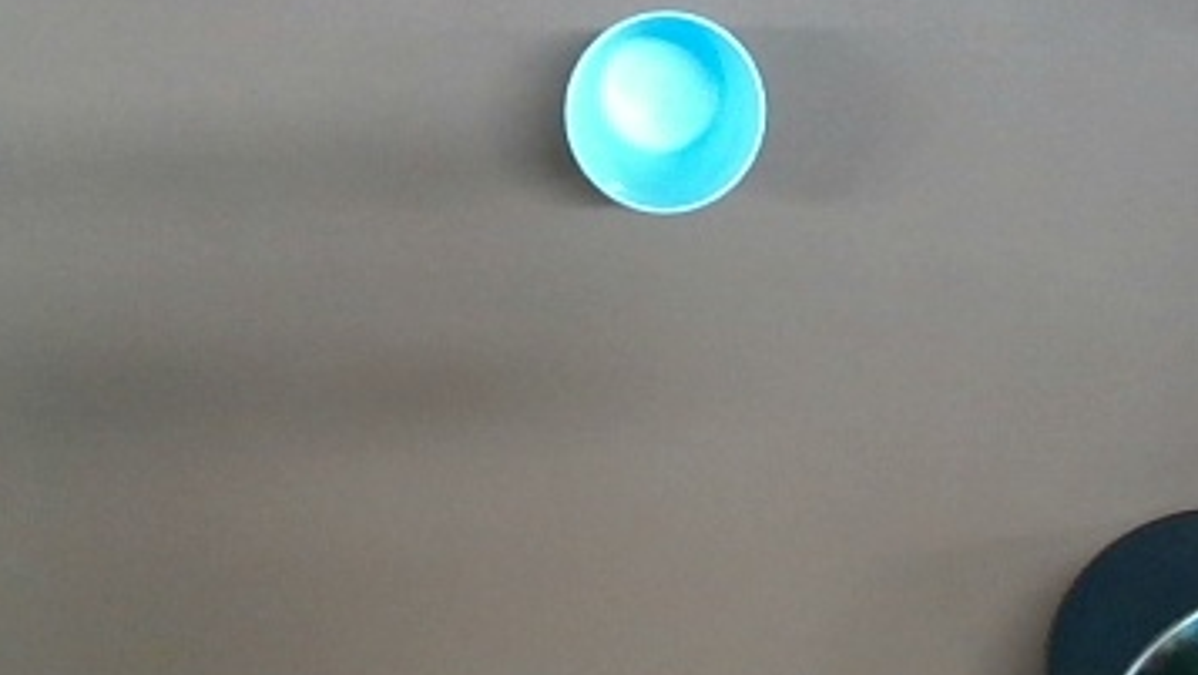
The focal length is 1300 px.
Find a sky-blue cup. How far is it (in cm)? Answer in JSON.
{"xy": [669, 105], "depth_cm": 56.8}
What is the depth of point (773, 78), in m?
0.575
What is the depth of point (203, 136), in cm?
57.7
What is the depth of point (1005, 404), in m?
0.613
